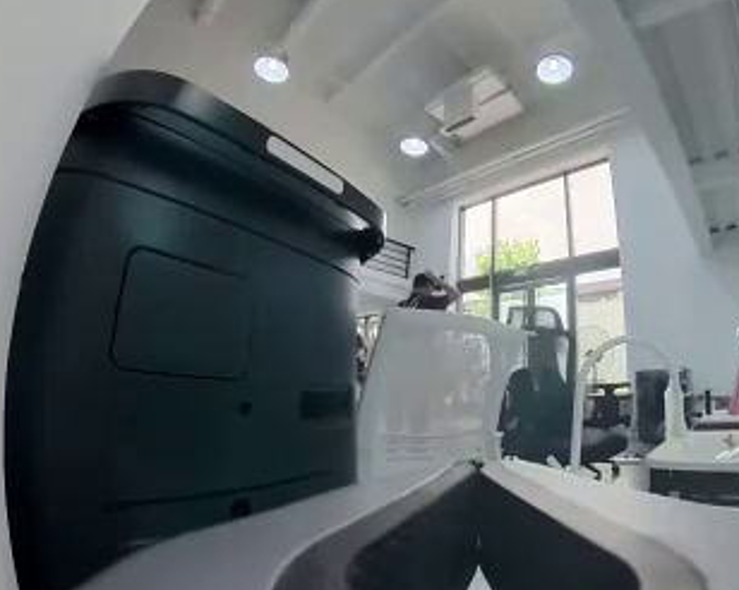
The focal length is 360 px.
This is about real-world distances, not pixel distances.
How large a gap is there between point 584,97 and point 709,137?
3007 millimetres

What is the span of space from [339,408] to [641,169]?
215.87 inches

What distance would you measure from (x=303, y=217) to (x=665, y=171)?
2946mm

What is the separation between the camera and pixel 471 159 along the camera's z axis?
5941 mm

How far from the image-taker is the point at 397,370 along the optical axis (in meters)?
0.785

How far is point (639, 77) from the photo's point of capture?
1.421 meters

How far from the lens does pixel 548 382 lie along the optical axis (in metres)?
1.717

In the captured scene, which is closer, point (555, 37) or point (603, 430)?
point (603, 430)

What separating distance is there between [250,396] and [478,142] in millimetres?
6421

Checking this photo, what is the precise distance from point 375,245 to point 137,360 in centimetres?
41.3

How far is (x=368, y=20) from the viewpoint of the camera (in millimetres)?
4324

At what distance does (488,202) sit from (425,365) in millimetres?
6110

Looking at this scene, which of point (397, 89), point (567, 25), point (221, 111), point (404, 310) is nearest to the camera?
point (221, 111)

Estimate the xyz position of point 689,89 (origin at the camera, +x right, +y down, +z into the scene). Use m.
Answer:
(2.029, -1.410, 1.587)

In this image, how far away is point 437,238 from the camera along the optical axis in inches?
266.00

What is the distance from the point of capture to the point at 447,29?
414.1 centimetres

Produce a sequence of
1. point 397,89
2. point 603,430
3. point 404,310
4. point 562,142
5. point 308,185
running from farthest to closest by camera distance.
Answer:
point 397,89 → point 562,142 → point 603,430 → point 404,310 → point 308,185

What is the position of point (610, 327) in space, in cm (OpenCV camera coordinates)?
(328.5, 47.2, 424.8)

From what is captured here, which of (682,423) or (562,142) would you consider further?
(562,142)

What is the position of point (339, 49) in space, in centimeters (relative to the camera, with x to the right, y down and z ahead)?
(-60.1, -361.3, 487.5)

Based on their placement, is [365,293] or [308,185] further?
[365,293]

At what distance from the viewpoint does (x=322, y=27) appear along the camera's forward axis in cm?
455.8

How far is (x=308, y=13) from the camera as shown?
4242mm
